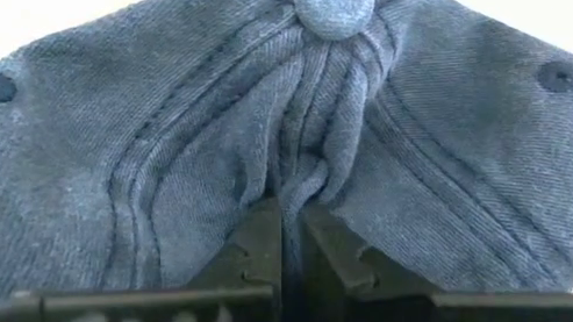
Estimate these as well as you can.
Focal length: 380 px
Input: What depth would a depth sensor at the camera report for the point at column 344, row 97 (inches)? Tell me briefly.
Output: Depth: 4.4 inches.
Input: What's the distance to the point at column 443, row 177 from the camera position (inches)? Tell me briefly.
Output: Somewhere near 4.5 inches.
Input: What's the depth of the point at column 441, row 77 in this frame (inches)? Tell me briefly.
Output: Somewhere near 4.8 inches.
Input: Depth estimate for the point at column 557, row 62, please. Give it in inches. Answer in a sentence.
Output: Its depth is about 4.8 inches.
